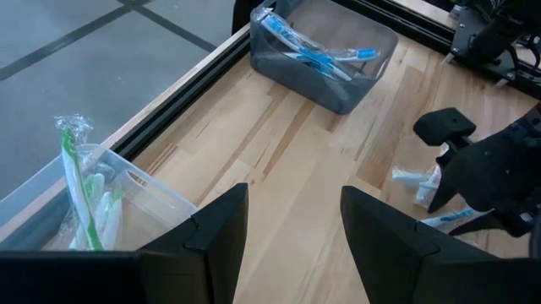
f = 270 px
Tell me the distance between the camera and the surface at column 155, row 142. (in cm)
33.2 centimeters.
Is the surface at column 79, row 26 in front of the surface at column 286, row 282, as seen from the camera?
Nope.
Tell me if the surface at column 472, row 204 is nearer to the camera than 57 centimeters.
Yep.
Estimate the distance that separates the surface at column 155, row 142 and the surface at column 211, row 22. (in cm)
178.9 centimeters.
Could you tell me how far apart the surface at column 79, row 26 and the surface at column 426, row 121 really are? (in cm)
200.0 centimeters.
